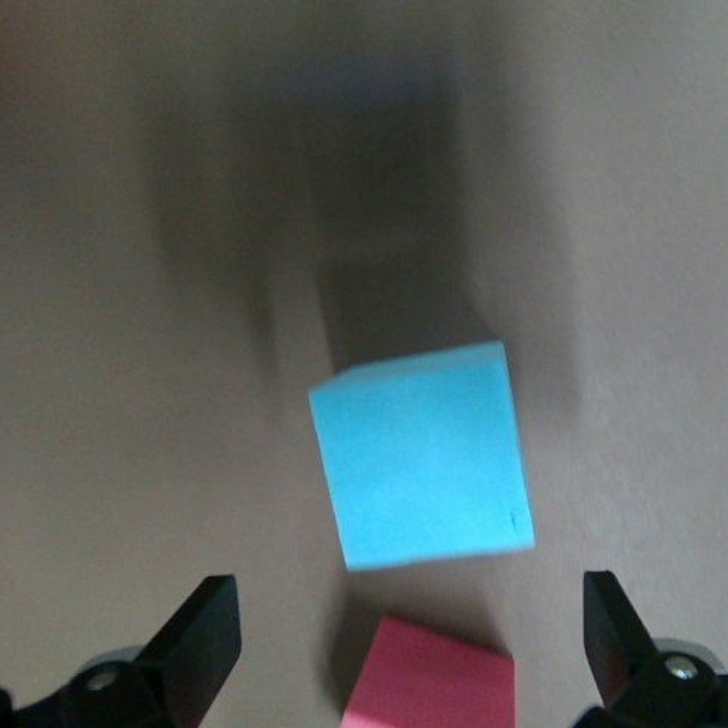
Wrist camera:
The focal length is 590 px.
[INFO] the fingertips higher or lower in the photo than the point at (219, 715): higher
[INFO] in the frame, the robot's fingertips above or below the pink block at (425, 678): above
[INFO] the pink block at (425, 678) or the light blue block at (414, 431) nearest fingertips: the light blue block
